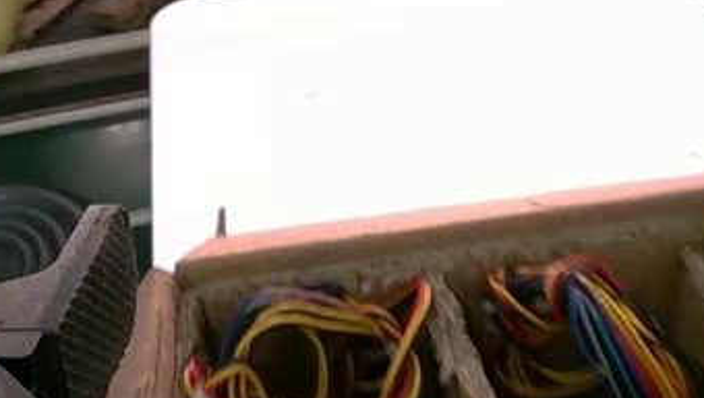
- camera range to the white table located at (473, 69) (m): 0.898
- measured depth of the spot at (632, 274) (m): 0.344
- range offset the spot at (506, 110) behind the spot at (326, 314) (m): 0.538
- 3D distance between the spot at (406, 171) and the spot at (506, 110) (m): 0.123
